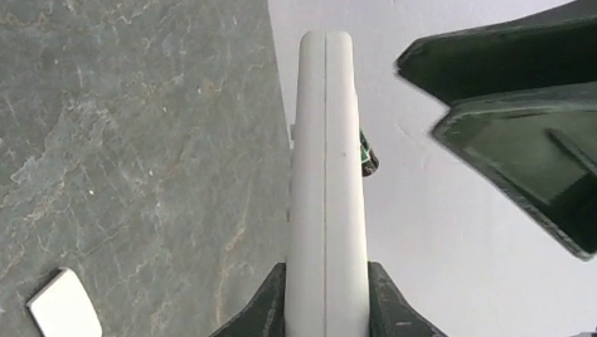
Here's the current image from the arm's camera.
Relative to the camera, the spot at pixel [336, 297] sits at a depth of 10.1 cm.
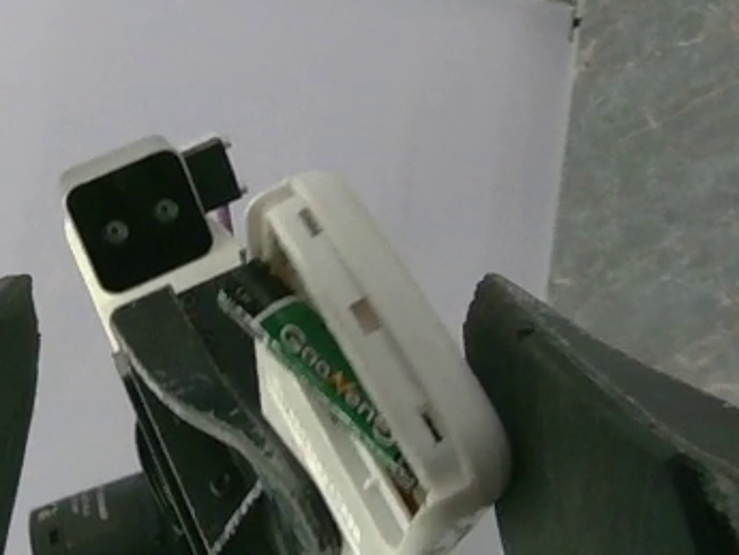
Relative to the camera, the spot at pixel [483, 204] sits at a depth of 80.0 cm.
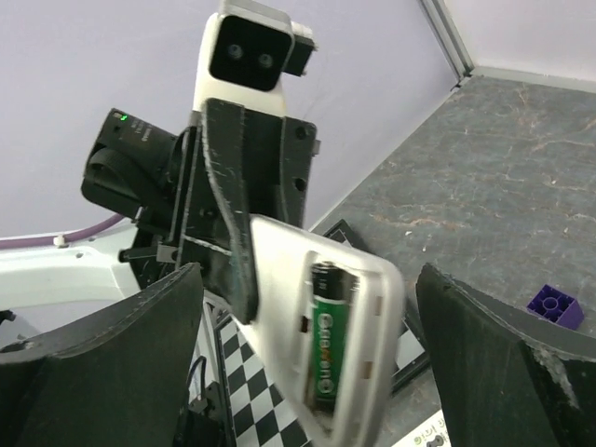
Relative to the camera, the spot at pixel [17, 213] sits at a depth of 66.8 cm.
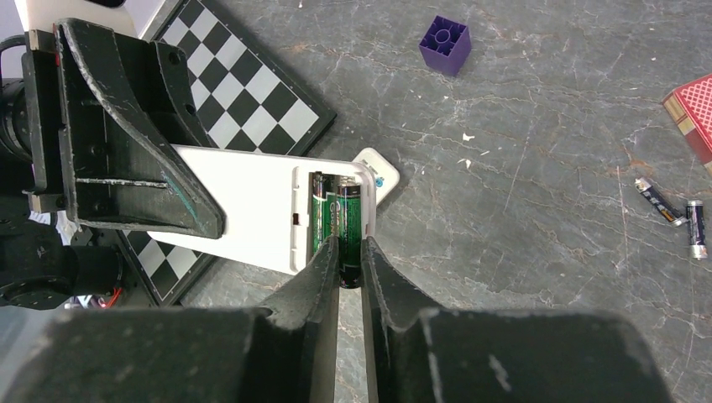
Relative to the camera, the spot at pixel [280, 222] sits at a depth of 16.4 cm.
